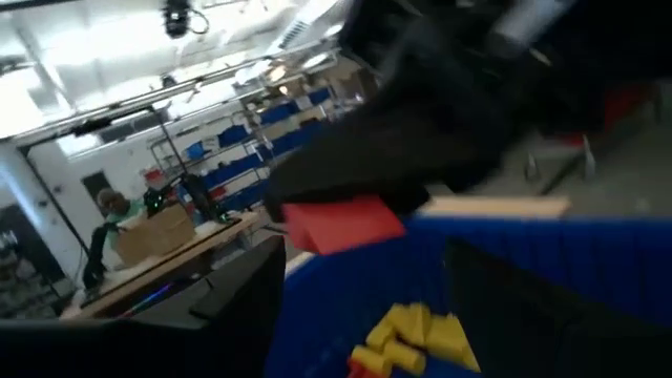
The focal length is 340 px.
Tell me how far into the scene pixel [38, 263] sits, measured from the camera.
It's 470.6 cm away.
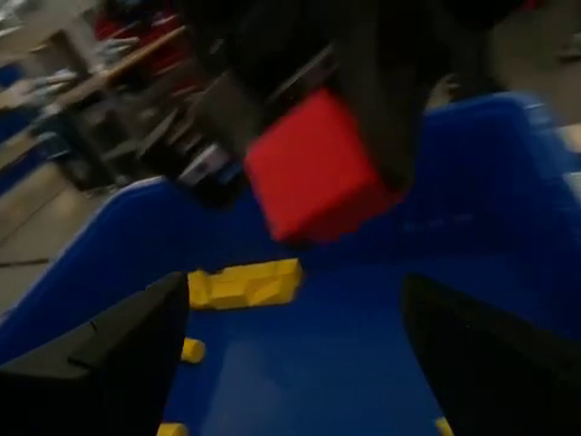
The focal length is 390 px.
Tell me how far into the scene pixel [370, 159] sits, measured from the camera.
It's 10.9 cm away.
